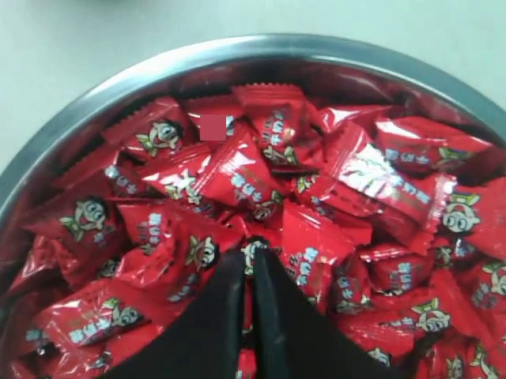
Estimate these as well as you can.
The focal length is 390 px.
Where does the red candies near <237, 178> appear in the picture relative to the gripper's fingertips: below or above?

above

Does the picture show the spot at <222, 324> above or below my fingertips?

below

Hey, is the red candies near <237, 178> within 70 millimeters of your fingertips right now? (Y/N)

Y

